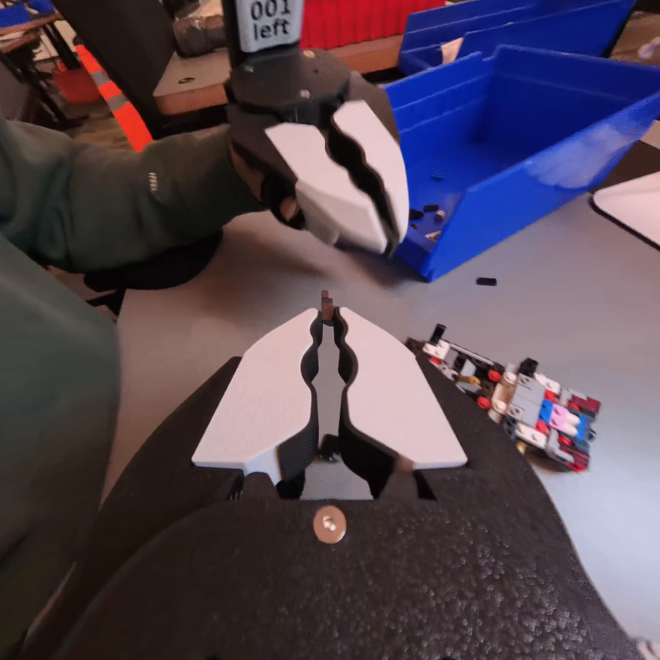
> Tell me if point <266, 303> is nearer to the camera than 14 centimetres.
No.
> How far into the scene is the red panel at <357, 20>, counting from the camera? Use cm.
57.2 centimetres.
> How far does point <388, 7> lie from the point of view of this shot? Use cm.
56.5 centimetres.
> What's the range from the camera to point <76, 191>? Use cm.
26.9 centimetres.
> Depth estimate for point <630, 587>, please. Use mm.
144 millimetres.
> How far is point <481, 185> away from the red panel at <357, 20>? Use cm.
66.0 centimetres.
